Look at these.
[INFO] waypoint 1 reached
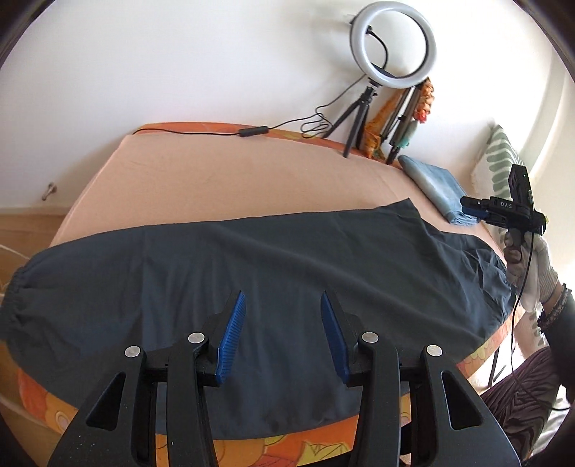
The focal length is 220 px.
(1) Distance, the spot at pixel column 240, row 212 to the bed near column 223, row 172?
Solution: About 0.095 metres
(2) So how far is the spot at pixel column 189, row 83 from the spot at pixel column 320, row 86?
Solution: About 0.318 metres
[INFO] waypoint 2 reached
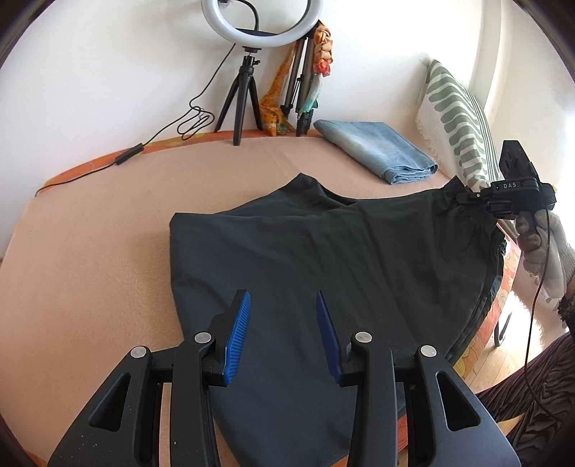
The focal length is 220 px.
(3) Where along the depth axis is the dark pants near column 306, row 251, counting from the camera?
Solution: About 0.210 metres
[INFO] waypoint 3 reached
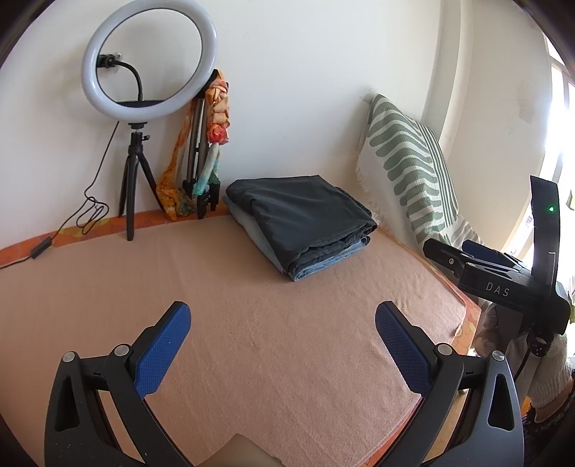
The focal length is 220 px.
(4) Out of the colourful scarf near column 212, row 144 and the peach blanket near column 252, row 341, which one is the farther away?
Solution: The colourful scarf
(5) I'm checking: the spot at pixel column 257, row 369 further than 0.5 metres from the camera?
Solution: No
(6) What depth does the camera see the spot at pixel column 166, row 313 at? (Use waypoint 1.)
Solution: About 0.154 metres
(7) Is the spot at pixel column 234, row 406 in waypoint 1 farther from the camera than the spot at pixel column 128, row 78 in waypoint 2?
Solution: No
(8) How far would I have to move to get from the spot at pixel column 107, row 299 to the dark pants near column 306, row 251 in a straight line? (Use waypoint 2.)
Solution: About 0.201 metres
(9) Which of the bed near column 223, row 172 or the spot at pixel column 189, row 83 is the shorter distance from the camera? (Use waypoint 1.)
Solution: The bed near column 223, row 172
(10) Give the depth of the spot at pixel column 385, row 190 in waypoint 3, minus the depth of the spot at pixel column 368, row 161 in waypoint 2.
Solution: 0.229 metres
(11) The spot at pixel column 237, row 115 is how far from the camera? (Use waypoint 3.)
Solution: About 0.395 metres
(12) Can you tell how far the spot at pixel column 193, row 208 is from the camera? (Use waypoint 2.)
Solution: About 0.263 metres
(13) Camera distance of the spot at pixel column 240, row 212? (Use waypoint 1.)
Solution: About 0.274 metres
